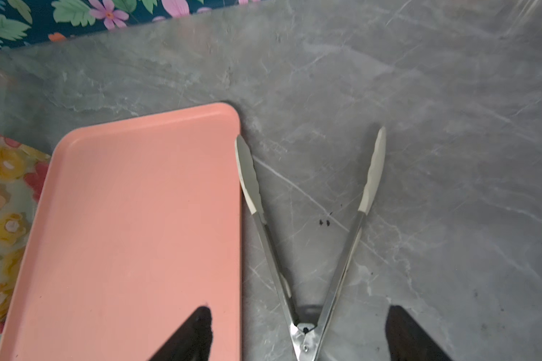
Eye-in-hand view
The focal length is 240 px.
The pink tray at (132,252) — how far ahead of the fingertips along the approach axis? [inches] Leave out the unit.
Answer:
6.1
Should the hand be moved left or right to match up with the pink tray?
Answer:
left
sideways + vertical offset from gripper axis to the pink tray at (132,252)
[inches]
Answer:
7.4 to the left / 4.3 down
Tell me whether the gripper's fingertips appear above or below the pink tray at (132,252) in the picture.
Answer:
below
